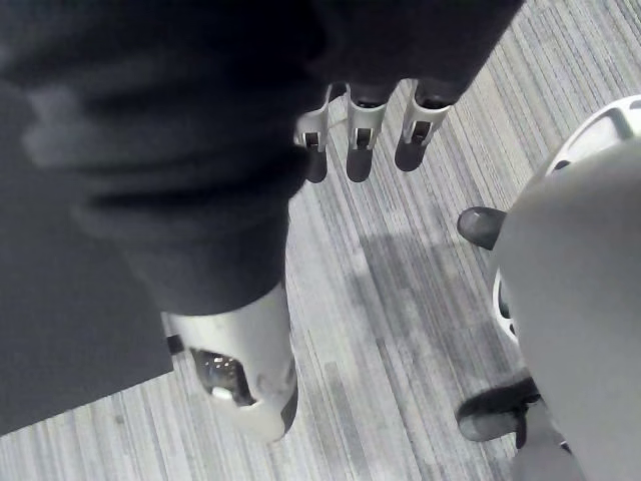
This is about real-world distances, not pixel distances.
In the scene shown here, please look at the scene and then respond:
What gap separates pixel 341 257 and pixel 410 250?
143 millimetres

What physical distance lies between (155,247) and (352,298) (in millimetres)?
602

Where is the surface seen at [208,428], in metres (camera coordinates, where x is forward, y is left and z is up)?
(0.740, 0.261, -0.444)

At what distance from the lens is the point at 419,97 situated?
0.402 ft

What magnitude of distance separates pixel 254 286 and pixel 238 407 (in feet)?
0.110

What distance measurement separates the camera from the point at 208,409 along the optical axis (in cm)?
74.5

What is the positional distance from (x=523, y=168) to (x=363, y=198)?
0.968 ft

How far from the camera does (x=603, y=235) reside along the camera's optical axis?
0.472 ft

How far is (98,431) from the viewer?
0.917 meters

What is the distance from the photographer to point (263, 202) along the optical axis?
5.3 centimetres

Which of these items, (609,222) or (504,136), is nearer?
(609,222)

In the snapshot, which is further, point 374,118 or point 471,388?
point 471,388

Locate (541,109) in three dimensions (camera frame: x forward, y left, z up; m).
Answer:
(0.550, -0.417, 0.257)

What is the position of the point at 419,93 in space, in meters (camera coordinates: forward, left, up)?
(0.121, -0.042, 0.063)

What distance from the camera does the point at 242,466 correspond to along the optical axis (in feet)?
2.273

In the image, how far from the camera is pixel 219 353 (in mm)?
60

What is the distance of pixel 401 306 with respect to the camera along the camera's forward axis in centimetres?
59.6

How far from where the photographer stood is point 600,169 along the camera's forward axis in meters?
0.159

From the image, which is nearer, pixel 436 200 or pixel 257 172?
pixel 257 172

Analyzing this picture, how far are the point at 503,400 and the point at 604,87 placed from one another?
578 millimetres

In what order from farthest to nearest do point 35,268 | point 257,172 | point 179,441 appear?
point 179,441 → point 35,268 → point 257,172

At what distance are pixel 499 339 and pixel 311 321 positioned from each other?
35.7cm

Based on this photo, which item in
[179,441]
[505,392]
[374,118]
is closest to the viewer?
[374,118]
